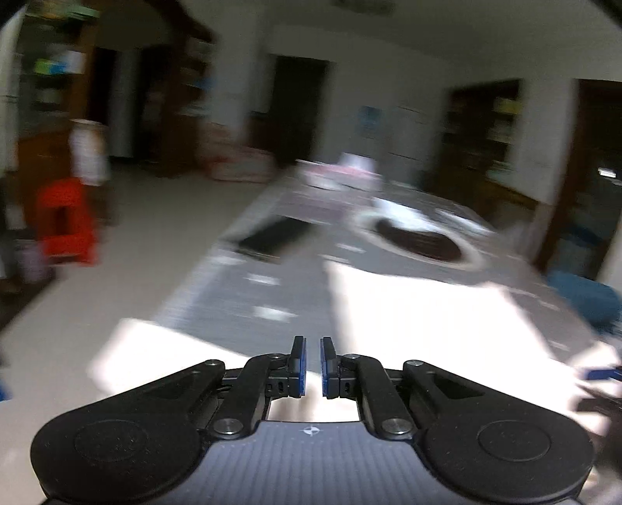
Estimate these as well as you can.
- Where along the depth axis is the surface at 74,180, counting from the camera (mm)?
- 1242 mm
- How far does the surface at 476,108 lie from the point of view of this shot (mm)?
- 3191 mm
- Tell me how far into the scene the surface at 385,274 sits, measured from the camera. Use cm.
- 41.2 cm
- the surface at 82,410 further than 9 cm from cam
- no
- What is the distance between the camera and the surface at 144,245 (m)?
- 1.713 m
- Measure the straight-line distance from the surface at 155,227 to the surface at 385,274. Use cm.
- 209.1 cm
